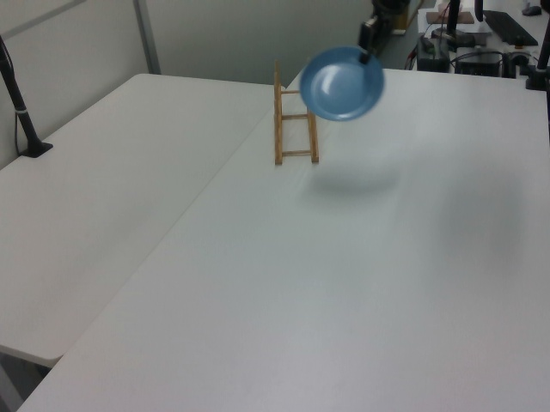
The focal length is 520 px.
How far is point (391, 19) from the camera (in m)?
1.20
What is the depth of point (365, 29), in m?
1.15
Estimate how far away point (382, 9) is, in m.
1.14
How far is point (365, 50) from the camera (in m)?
1.22
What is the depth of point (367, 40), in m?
1.18
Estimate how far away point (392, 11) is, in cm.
113.9
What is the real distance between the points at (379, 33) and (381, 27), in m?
0.02
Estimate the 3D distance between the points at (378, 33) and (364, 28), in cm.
4.6
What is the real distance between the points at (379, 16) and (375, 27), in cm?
2.7
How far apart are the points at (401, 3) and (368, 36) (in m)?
0.10
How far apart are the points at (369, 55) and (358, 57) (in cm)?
2.6
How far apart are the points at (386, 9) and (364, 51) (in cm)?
10.8
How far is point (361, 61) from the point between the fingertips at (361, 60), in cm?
1.0
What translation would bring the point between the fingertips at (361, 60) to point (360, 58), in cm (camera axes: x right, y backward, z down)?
-0.5, 1.7, 0.1
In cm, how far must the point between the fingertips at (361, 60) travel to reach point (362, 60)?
1.8
